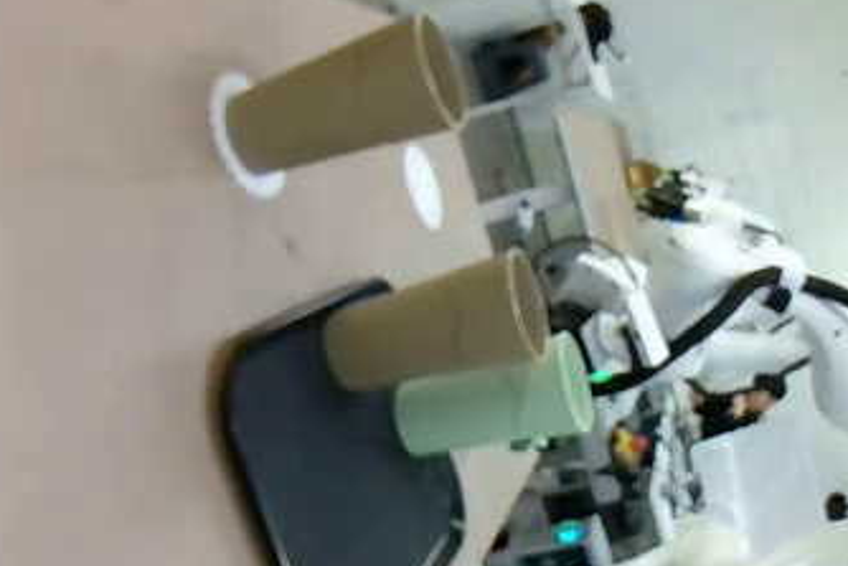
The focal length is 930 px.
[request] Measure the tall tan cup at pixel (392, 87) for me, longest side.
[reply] approx. 0.171 m
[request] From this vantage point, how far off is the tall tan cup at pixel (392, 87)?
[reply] approx. 0.590 m
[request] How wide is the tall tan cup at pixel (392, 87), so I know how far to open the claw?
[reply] approx. 0.069 m
